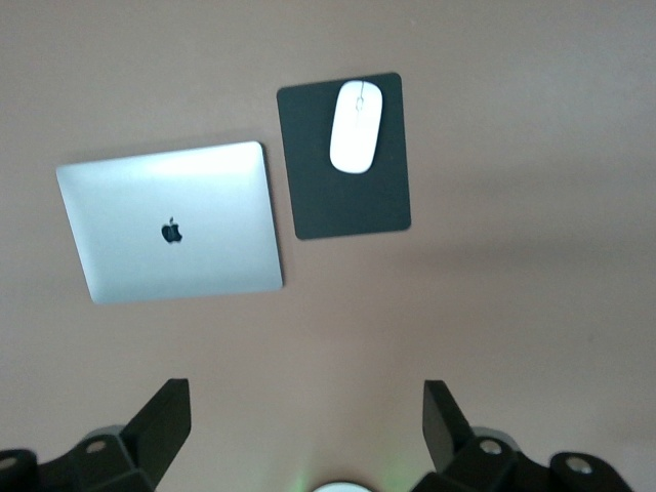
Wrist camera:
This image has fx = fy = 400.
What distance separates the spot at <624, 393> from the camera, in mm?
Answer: 600 millimeters
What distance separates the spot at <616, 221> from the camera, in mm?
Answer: 536 millimeters
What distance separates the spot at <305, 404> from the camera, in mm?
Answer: 643 millimeters
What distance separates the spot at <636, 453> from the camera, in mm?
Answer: 625 millimeters
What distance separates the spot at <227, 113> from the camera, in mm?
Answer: 535 millimeters
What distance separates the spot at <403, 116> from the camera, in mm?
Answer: 520 millimeters
